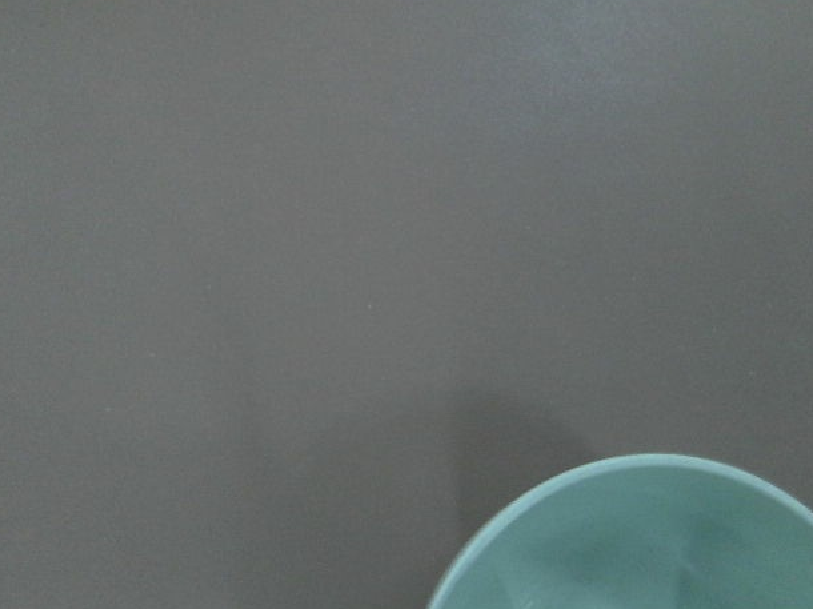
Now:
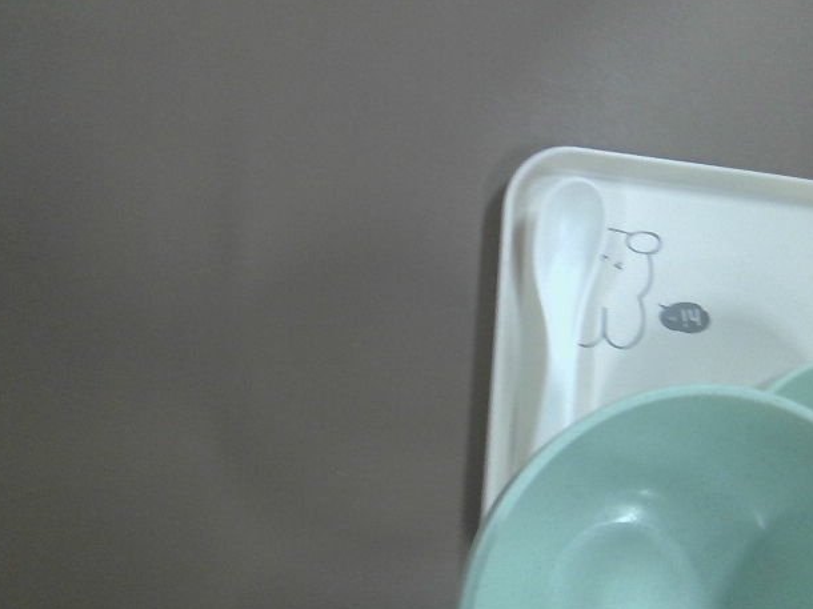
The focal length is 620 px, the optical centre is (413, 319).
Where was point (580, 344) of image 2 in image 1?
out of view
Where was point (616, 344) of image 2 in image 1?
out of view
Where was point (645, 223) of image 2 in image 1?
out of view
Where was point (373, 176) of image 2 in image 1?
out of view
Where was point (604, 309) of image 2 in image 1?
out of view
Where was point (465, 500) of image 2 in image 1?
out of view
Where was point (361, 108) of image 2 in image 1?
out of view
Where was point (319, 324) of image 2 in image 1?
out of view
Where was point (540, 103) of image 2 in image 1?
out of view
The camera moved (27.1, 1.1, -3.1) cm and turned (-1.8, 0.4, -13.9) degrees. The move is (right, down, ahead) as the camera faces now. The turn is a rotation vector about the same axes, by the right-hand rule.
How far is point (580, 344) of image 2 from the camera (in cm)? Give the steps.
Same point in image 1: out of view, so can't triangulate
Estimated depth ≈ 30.7 cm
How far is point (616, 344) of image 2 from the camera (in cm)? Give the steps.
Same point in image 1: out of view, so can't triangulate
Estimated depth ≈ 31.1 cm
